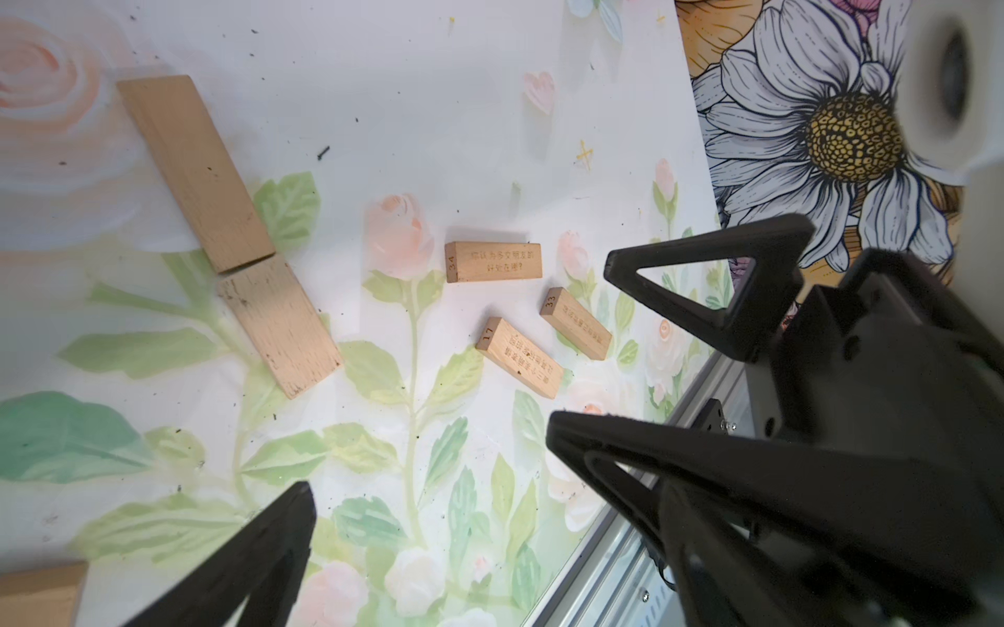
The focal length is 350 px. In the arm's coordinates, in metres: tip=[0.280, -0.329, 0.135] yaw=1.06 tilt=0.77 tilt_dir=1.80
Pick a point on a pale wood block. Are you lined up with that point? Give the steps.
Pale wood block: at (162, 101)
Spot straight below the gripper: (360, 402)
Offset right in the picture ≈ -0.082 m
Offset up in the picture ≈ 0.128 m
Picture right, in the arm's axes = (cos(yaw), sin(yaw)) = (cos(1.06), sin(1.06)) = (0.489, 0.872)
Picture up, in the arm's axes = (-sin(yaw), cos(yaw)) = (-0.872, 0.489)
Move = offset right * picture right + offset up * picture up = -0.082 * (0.489, 0.872) + 0.128 * (-0.872, 0.489) = (-0.152, -0.009) m
Target = tip + move = (0.280, -0.329) + (-0.152, -0.009) = (0.128, -0.338) m
Distance to move = sqrt((-0.152)^2 + (-0.009)^2) = 0.152 m
Lined up (within 0.02 m)? 0.152 >= 0.02, so no
